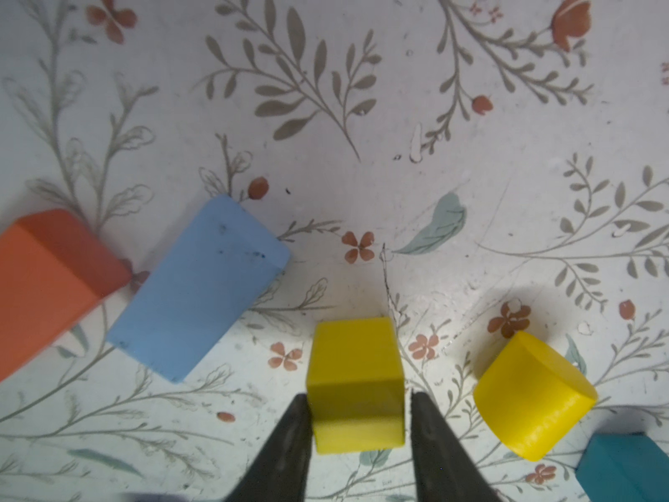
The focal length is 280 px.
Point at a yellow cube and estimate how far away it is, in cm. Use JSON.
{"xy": [356, 377], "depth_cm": 8.5}
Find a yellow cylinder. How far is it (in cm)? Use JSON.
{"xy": [534, 394], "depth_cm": 9.5}
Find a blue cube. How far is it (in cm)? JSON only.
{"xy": [225, 260], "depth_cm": 8.6}
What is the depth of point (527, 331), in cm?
11.7
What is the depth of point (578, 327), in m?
0.117
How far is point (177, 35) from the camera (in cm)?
7.9
